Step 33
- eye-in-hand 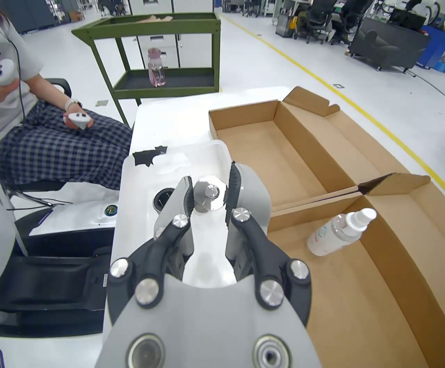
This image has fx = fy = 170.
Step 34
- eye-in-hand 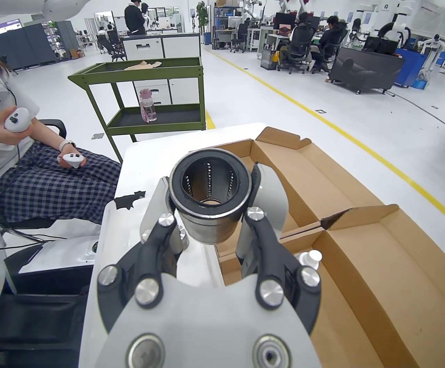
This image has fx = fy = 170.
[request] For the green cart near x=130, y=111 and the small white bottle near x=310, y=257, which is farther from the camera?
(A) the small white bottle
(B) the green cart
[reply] (B) the green cart
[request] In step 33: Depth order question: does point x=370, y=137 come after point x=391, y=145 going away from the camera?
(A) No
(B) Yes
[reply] (A) No
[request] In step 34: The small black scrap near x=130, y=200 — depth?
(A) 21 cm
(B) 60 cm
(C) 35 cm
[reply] (C) 35 cm
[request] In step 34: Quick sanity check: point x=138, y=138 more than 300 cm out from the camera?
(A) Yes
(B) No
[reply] (B) No
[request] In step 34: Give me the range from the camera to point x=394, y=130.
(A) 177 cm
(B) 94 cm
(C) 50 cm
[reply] (A) 177 cm
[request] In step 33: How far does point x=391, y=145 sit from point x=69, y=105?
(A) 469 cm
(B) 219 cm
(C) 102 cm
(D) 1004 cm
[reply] (B) 219 cm
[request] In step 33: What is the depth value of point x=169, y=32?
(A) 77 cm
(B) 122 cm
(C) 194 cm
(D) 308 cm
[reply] (A) 77 cm
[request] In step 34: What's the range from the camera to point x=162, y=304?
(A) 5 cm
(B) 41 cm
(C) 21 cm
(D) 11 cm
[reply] (A) 5 cm
